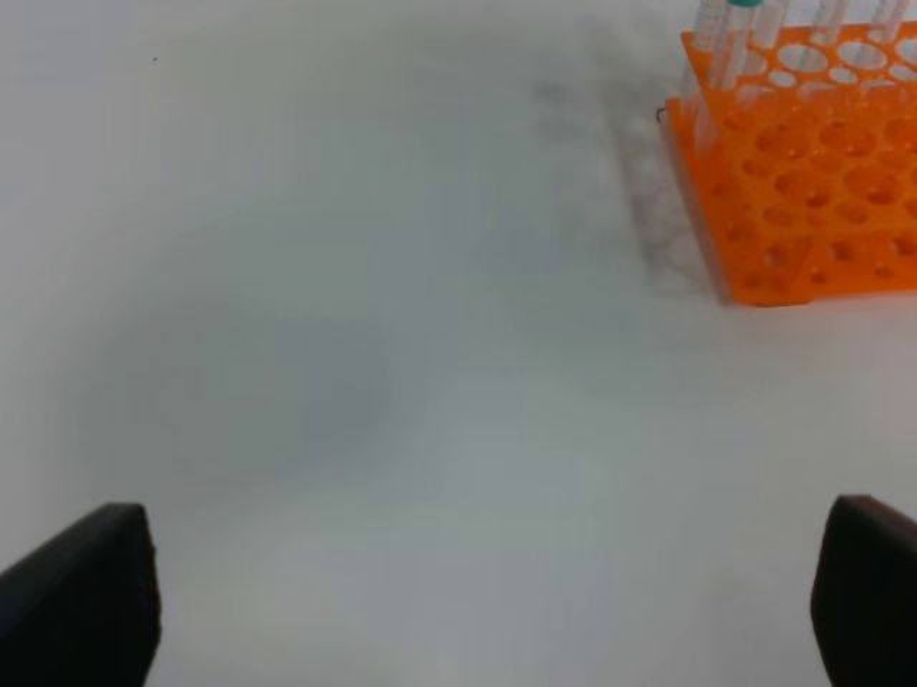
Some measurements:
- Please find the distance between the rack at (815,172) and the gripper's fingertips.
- 0.334 m
